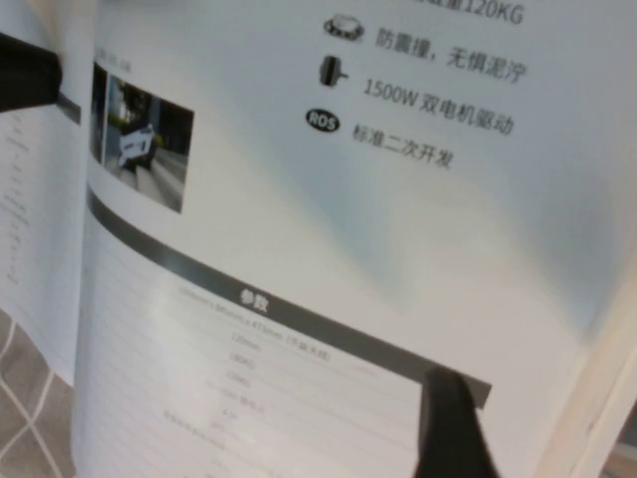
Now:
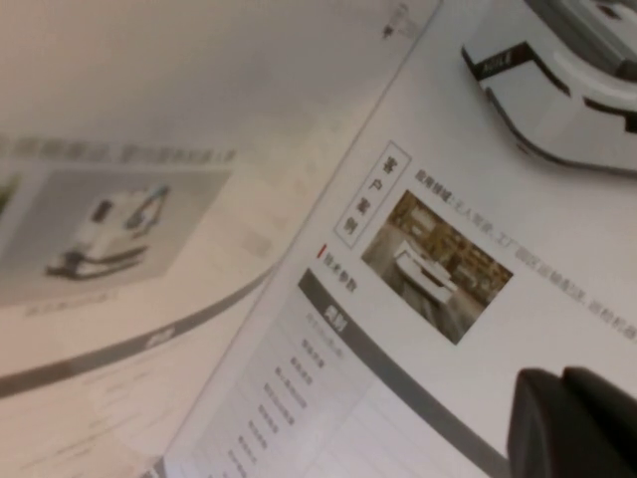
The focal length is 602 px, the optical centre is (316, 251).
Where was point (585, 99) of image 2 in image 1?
out of view
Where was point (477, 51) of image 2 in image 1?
out of view
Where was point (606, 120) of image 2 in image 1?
out of view
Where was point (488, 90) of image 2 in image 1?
out of view
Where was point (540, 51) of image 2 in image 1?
out of view
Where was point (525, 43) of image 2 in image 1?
out of view
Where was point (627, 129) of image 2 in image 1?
out of view
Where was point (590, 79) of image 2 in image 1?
out of view
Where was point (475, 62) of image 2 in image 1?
out of view
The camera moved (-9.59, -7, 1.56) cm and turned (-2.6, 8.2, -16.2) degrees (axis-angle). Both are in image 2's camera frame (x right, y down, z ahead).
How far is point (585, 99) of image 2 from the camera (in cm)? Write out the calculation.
Same point in image 1: out of view, so can't triangulate
Depth by eye ≈ 15.2 cm
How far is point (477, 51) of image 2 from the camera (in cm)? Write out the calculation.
Same point in image 1: out of view, so can't triangulate
Depth by eye ≈ 16.8 cm
